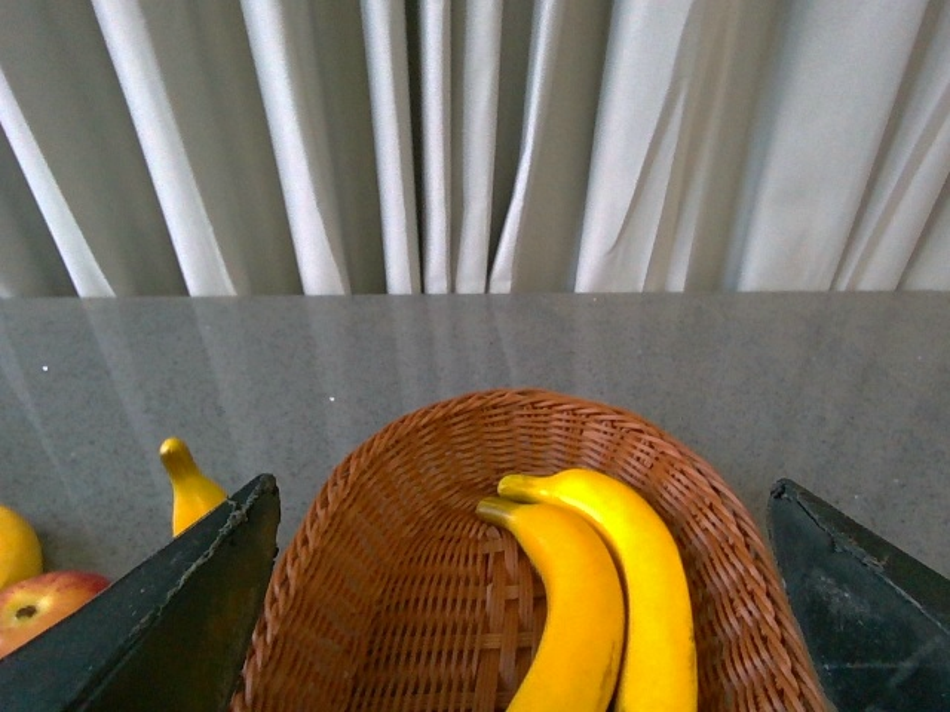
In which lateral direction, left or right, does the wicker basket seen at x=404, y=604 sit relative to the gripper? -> left
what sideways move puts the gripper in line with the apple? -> left 21.7 centimeters
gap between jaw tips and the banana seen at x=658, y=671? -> around 20.5 centimeters
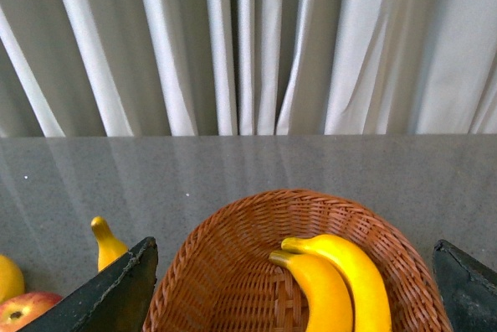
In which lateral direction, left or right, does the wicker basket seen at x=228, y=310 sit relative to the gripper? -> left
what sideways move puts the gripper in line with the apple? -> left 21.7 centimeters
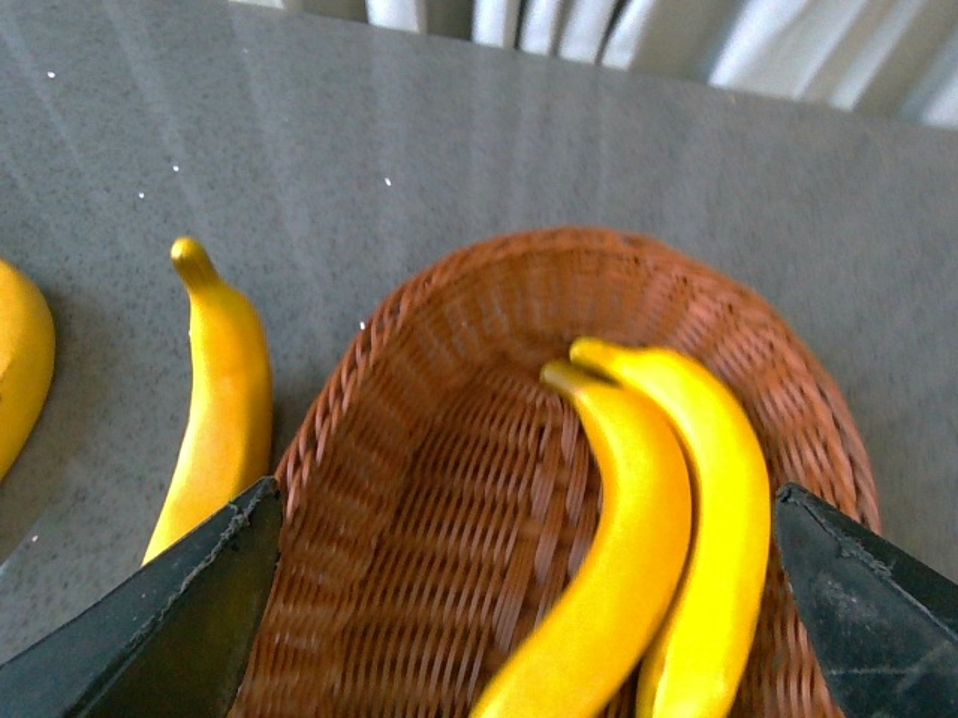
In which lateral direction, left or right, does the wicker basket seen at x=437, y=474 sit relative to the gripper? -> left
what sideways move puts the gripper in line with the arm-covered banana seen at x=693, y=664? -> right 7.3 centimeters
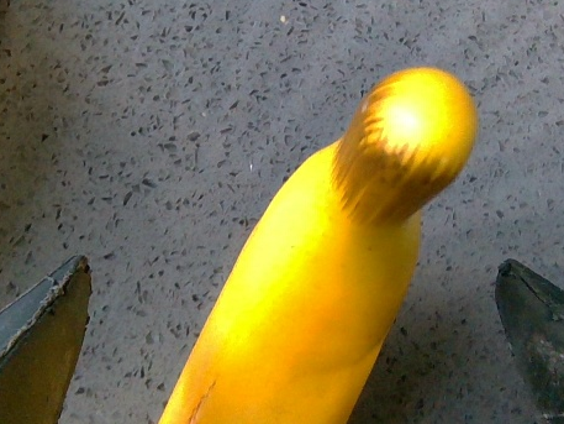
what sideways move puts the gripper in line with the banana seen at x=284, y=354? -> left 0.2 centimeters
